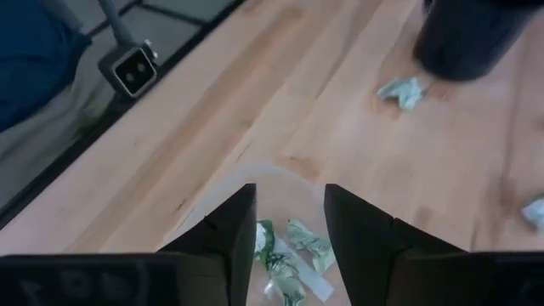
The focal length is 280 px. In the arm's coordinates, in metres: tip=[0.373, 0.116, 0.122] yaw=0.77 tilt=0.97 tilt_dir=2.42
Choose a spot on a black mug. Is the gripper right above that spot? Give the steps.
Black mug: pixel (473, 28)
Where the gripper would land: (303, 270)
Gap right in the image: about 0.172 m
Gap up in the image: about 0.195 m
Image right, in the arm's axes = (cos(yaw), sin(yaw)) = (cos(0.77), sin(0.77)) = (0.718, 0.696)
Image up, in the arm's axes = (-sin(yaw), cos(yaw)) = (-0.696, 0.718)
Move = gap right * image right + gap up * image up = 0.172 * (0.718, 0.696) + 0.195 * (-0.696, 0.718) = (-0.012, 0.260) m
New position = tip + move = (0.373, 0.116) + (-0.012, 0.260) = (0.361, 0.376) m
Distance to move = sqrt((-0.012)^2 + 0.260^2) = 0.260 m
Lined up (within 0.02 m)? 0.260 >= 0.02, so no
